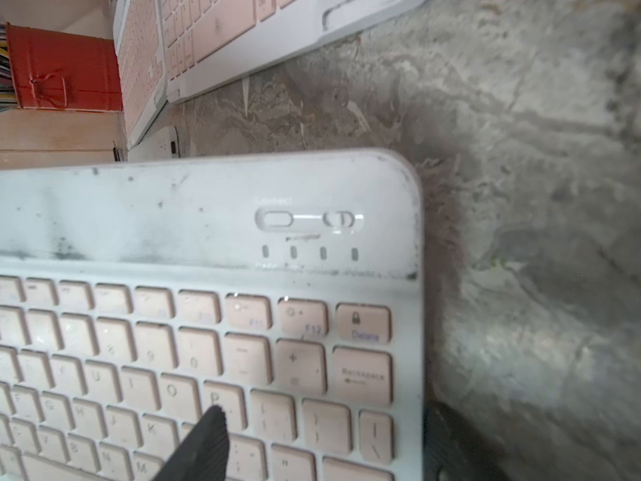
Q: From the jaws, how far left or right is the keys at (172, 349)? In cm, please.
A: left by 5.5 cm
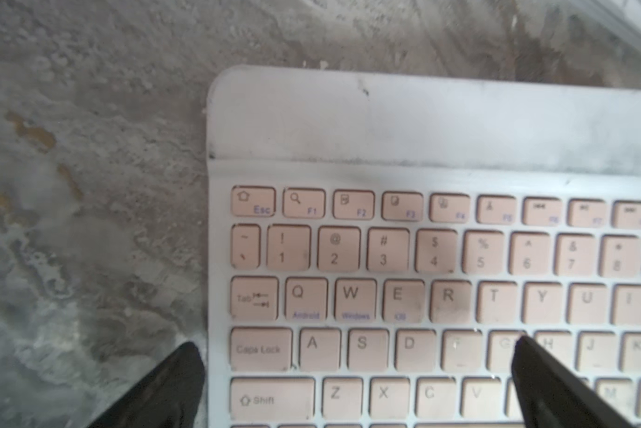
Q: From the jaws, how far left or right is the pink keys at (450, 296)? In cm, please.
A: right by 3.2 cm
